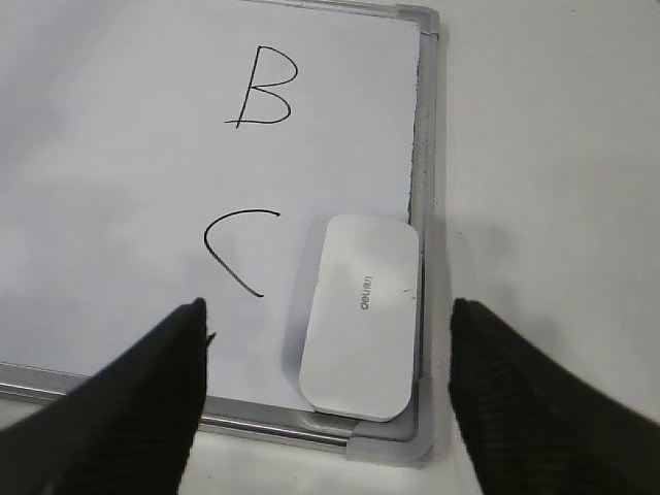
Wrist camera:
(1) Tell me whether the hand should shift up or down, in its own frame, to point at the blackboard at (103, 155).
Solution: down
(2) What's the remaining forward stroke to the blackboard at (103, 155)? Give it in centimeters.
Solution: 28.9 cm
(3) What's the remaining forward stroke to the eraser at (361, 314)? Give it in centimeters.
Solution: 14.3 cm
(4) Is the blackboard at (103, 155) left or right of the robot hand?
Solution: left
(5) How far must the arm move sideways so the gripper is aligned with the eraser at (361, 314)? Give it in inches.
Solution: right: 0.9 in
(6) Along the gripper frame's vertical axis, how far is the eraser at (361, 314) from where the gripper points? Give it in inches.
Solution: down: 3.6 in
